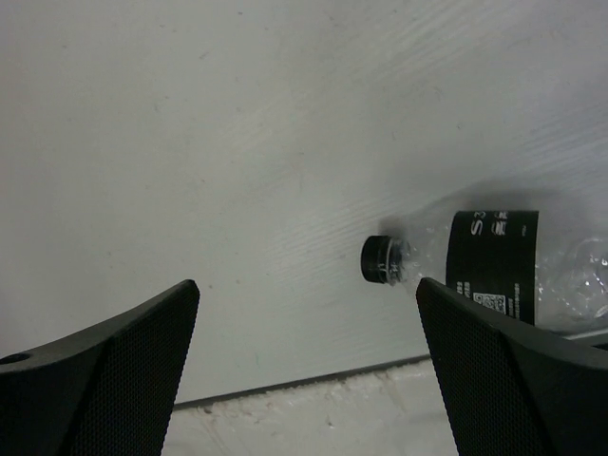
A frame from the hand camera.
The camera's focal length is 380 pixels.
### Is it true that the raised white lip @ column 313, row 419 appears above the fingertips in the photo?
no

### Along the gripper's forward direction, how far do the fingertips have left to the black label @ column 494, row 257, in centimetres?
3

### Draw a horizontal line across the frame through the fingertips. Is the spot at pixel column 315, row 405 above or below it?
below

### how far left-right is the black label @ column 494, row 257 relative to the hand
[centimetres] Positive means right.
9

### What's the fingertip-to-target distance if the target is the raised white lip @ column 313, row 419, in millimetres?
254

